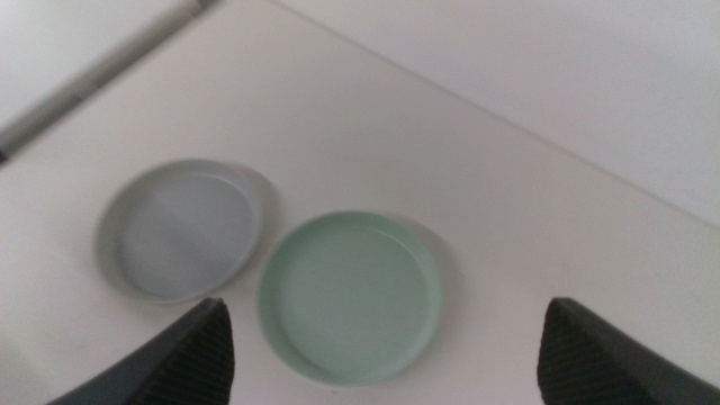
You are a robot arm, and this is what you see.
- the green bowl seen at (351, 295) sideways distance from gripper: 1.4 cm left.
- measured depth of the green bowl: 52.2 cm.
